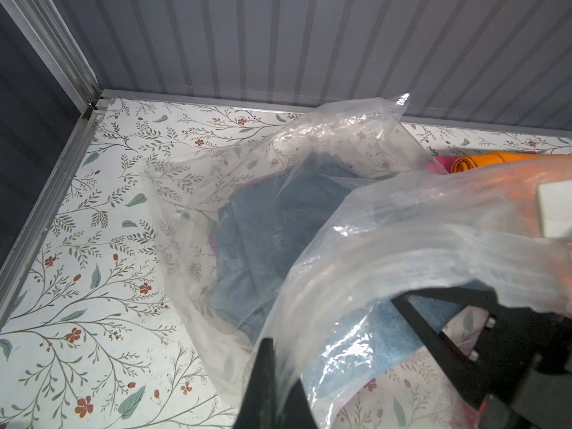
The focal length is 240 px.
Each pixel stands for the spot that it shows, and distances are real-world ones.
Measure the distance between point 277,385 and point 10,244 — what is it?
521 millimetres

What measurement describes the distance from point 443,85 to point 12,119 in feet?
2.492

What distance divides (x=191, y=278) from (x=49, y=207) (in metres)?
0.259

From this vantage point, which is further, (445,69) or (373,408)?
(445,69)

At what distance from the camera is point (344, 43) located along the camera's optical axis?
42.6 cm

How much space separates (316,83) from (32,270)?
54.6 cm

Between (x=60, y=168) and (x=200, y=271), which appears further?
(x=60, y=168)

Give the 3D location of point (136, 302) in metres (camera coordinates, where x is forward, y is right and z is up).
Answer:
(0.307, -0.199, -0.109)

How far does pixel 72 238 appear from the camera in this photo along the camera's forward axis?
33.0cm

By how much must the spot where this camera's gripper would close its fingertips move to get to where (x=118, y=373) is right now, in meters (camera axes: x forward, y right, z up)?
(0.177, -0.192, -0.126)

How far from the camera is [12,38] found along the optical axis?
34.0cm

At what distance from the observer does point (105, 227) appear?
1.127 ft

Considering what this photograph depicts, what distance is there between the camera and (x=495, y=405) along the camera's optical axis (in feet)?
0.422

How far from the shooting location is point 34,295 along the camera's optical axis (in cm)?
29.3

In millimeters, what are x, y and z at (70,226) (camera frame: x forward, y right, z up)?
(337, -320, -17)

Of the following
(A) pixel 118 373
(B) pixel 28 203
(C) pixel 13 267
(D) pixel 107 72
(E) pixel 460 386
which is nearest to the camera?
(E) pixel 460 386

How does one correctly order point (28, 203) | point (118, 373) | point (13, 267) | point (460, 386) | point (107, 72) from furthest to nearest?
1. point (107, 72)
2. point (28, 203)
3. point (13, 267)
4. point (118, 373)
5. point (460, 386)

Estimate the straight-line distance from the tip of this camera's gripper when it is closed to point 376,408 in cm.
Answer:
28.3

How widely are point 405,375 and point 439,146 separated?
0.402 meters

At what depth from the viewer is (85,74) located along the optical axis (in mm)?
448

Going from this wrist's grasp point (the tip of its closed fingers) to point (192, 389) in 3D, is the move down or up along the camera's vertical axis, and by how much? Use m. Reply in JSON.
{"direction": "down", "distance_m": 0.142}

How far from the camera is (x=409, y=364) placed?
32.0 centimetres

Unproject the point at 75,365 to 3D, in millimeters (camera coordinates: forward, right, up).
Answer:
(269, -250, -167)

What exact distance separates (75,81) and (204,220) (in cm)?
38.6

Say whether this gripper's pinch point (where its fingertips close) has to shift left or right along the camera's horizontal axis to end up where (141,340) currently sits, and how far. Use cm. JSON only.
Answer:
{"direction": "left", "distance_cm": 17.5}

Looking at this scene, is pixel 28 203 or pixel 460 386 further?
pixel 28 203

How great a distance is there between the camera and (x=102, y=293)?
12.03 inches
